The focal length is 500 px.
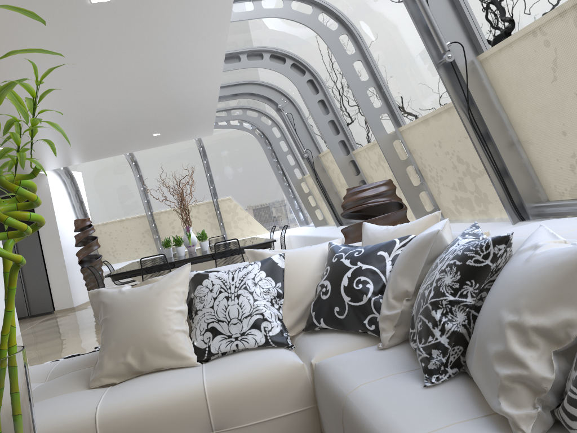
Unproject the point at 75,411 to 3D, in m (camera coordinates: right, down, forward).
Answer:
(-0.91, 0.83, 2.14)

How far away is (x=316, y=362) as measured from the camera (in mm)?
2211

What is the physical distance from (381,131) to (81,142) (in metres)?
5.32

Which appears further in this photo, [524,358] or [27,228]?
[524,358]

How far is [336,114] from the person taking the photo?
6.51 metres

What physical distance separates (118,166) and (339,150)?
6486 millimetres

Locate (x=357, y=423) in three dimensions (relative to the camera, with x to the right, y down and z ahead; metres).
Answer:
(0.22, 0.66, 1.60)

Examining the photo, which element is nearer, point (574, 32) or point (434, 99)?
point (574, 32)

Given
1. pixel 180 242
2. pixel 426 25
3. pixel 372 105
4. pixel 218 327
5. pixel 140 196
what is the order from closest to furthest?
pixel 218 327, pixel 426 25, pixel 372 105, pixel 180 242, pixel 140 196

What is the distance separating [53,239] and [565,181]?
988 cm

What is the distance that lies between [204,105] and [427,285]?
20.1ft

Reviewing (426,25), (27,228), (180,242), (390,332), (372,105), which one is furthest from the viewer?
(180,242)

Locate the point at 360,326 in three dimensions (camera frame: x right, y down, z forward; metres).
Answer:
(0.34, 0.52, 2.36)

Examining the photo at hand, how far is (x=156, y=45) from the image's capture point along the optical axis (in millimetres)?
4694

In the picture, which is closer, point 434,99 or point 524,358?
point 524,358

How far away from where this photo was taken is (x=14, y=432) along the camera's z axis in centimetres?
110

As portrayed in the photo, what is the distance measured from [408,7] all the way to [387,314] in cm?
236

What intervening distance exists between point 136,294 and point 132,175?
9.25m

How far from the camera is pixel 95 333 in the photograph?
6.95m

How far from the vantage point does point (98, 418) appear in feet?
6.84

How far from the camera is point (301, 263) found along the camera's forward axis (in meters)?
2.82

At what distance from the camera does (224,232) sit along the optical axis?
11.7 metres

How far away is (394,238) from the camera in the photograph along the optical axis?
8.96 ft
